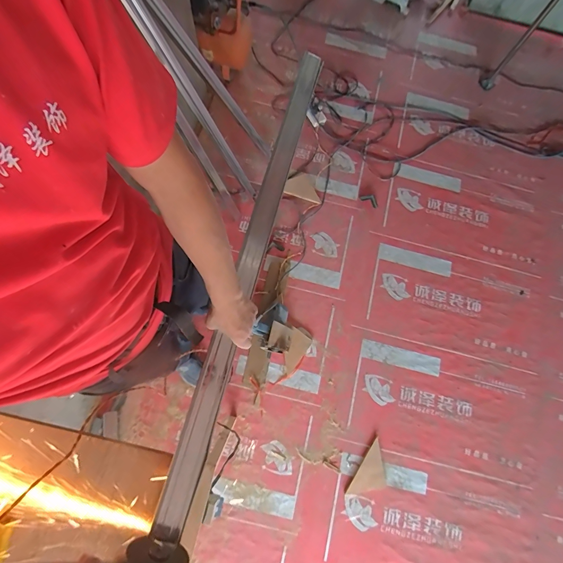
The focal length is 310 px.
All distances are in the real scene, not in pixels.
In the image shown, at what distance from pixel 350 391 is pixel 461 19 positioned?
8.251 feet

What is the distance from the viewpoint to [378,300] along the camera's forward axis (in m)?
1.60

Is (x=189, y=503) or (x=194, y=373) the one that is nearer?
(x=189, y=503)

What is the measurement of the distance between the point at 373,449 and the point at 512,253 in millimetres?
1229

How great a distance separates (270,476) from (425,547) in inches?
28.87

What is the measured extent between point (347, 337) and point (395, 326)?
0.25 m

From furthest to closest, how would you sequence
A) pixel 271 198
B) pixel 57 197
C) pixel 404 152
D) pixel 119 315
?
1. pixel 404 152
2. pixel 271 198
3. pixel 119 315
4. pixel 57 197

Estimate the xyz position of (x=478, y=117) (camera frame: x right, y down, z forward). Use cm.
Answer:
(135.2, -112.6, 210.8)

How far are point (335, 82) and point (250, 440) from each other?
2194mm

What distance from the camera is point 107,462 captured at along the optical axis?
1.843 feet

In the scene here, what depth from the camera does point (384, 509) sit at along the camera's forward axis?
1356 mm

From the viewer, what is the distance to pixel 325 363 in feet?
4.92

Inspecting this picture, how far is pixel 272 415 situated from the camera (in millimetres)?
1437

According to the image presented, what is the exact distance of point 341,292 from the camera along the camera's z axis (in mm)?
1599

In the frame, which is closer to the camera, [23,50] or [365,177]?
[23,50]

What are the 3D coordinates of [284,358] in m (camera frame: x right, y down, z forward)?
(0.017, 0.372, 1.490)

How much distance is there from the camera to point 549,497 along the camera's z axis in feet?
4.53

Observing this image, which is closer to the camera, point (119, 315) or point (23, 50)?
point (23, 50)

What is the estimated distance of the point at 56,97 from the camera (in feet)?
0.70

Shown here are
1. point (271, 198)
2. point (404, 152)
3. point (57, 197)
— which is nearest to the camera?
point (57, 197)

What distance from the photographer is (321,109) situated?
1870 millimetres

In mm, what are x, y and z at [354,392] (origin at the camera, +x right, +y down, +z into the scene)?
(347, 529, 1463)

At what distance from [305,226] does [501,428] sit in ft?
4.49
